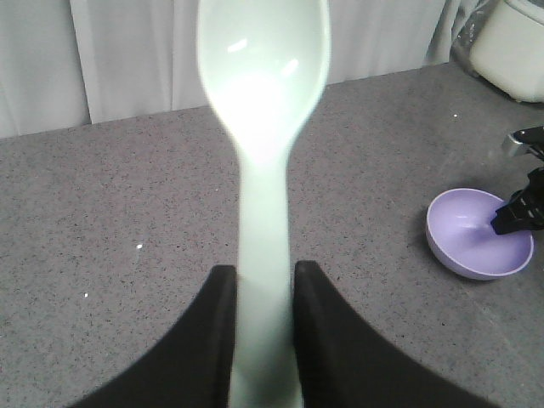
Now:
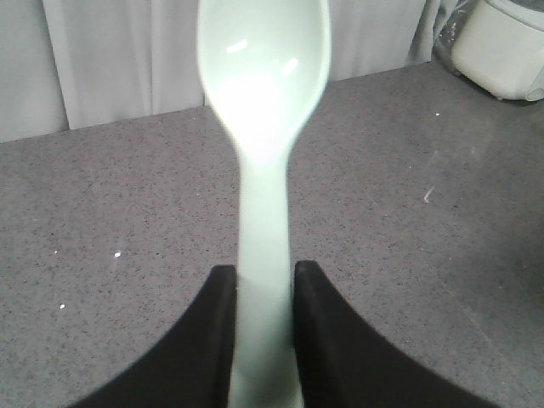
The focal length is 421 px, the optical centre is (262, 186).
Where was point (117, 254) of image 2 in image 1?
[139, 246]
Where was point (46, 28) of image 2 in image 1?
[73, 22]
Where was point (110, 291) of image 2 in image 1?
[132, 282]
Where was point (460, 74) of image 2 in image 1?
[478, 75]
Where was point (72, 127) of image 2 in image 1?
[94, 121]
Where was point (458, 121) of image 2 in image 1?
[476, 123]
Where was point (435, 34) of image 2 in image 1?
[454, 35]
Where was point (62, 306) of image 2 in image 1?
[86, 295]
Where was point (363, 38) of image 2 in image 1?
[382, 38]
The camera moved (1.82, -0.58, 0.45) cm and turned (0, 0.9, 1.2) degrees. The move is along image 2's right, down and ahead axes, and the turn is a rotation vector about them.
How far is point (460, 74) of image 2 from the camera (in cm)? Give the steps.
Match in image 1: (478, 75)
Lens distortion: small
With the camera's turn undone = (478, 75) rotated by (0, -0.9, -1.2) degrees = (467, 71)
Shift in x = 467 - 460 = 7 px, too small to triangulate
Estimated depth ≈ 95.7 cm
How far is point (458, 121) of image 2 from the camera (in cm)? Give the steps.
Match in image 1: (476, 123)
Lens distortion: small
With the camera's turn undone = (476, 123) rotated by (0, -0.9, -1.2) degrees = (466, 119)
Shift in x = 466 - 458 = 8 px, too small to triangulate
Estimated depth ≈ 83.5 cm
